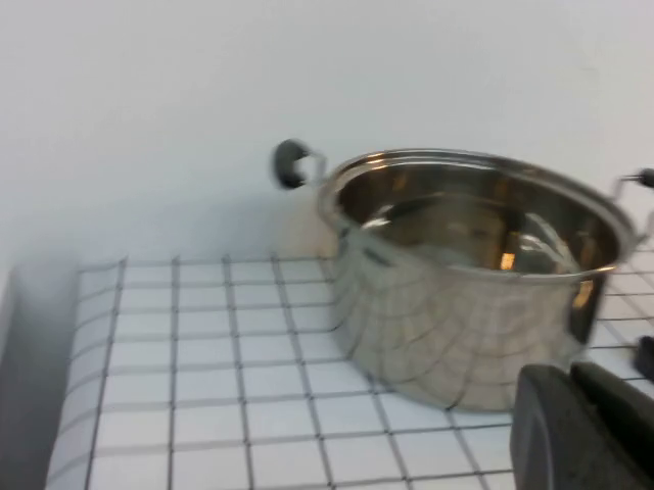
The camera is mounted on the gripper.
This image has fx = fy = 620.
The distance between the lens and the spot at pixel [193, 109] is 22.3 inches.
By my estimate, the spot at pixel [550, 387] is 3.9 inches from the camera.
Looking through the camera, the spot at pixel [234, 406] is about 17.6 inches away.
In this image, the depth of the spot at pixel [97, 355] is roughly 19.3 inches.
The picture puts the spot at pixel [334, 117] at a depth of 23.4 inches.
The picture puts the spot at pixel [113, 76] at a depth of 21.1 inches.
